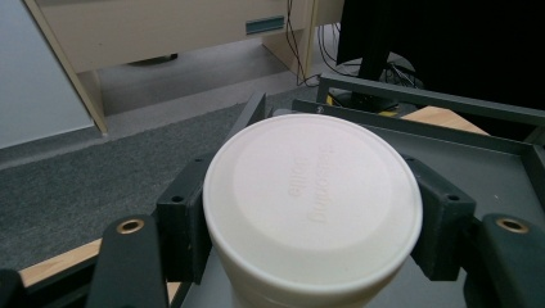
Input: Between pixel (280,31) and the round white lid at (314,203), which is nearer the lens?
[A] the round white lid at (314,203)
[B] pixel (280,31)
Output: [A]
Input: Is pixel (329,39) farther from the camera than pixel (310,193), or is it the other way around?
[A] pixel (310,193)
[B] pixel (329,39)
Output: [B]
Input: How far is pixel (321,31) from where the picture was taken?
[A] 1.97 metres
[B] 3.34 metres
Output: [A]
